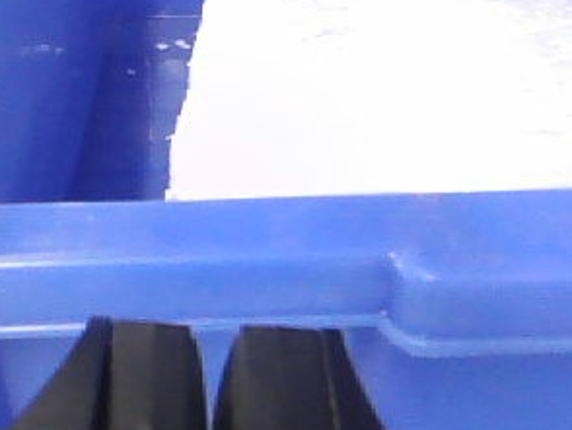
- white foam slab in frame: Yes
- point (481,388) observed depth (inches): 6
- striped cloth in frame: No
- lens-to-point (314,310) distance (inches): 6
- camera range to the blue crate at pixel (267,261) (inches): 5
